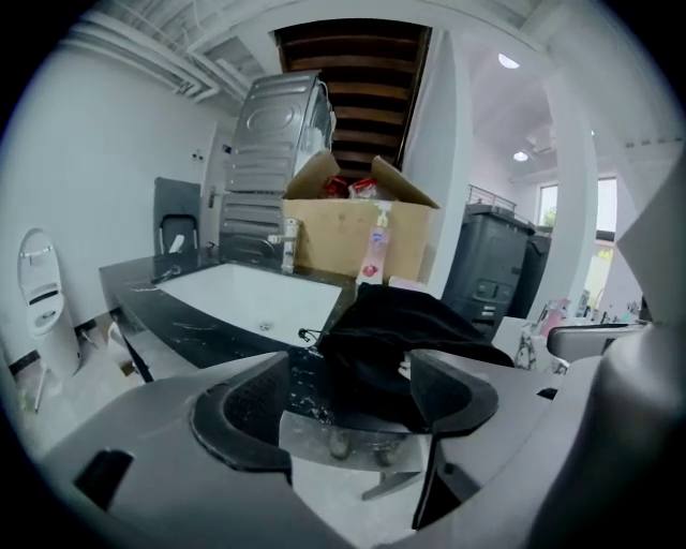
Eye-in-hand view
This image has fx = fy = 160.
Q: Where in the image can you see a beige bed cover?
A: No beige bed cover in this image
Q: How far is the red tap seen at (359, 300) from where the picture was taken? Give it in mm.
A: Red tap not found
